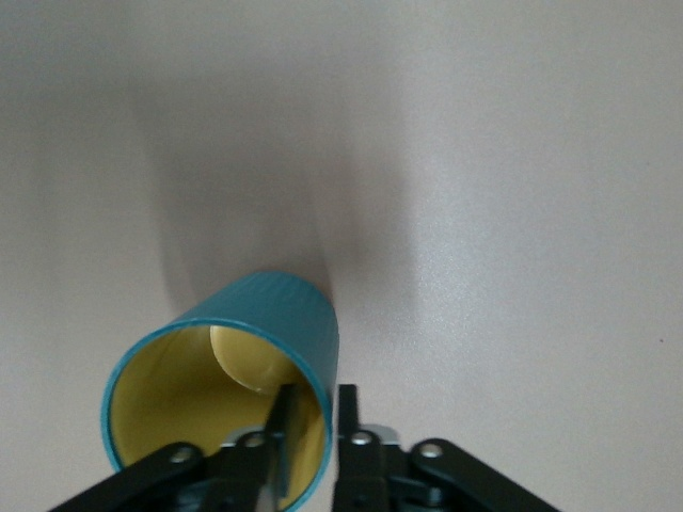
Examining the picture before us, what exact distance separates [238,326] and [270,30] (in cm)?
15.3

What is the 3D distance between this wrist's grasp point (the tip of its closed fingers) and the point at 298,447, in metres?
0.016

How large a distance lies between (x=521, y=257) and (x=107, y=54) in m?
0.237

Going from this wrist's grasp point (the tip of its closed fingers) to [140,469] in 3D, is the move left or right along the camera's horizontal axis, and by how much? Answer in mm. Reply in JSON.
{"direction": "left", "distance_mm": 41}

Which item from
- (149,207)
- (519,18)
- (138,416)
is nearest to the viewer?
(138,416)

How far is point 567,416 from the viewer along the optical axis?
22.7 centimetres

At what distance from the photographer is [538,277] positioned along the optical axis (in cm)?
21.6

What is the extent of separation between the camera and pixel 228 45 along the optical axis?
206 mm

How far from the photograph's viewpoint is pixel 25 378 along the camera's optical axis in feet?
0.790

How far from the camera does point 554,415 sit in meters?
0.227

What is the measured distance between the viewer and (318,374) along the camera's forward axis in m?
0.135

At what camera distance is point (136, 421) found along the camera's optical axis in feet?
0.500

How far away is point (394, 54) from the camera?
0.202 m

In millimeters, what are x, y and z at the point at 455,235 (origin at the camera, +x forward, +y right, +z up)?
(215, 58, 12)

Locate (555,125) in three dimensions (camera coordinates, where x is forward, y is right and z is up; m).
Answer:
(0.203, 0.105, 0.066)

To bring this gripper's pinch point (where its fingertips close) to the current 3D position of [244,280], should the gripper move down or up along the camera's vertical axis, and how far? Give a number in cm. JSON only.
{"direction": "up", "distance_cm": 4.9}

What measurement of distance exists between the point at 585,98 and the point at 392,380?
17.5 centimetres

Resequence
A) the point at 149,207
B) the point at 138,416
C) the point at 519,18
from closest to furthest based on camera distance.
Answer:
the point at 138,416 < the point at 519,18 < the point at 149,207

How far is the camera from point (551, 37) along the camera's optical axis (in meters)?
0.197

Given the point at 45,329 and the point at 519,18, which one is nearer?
the point at 519,18

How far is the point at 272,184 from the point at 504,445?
0.635ft

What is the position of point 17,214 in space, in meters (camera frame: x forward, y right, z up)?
(0.225, -0.180, 0.024)

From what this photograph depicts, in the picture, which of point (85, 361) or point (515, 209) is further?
point (85, 361)

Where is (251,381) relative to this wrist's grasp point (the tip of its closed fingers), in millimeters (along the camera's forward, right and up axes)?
(60, -40, -7)

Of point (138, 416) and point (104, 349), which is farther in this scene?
point (104, 349)

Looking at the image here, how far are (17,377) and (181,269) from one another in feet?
0.403
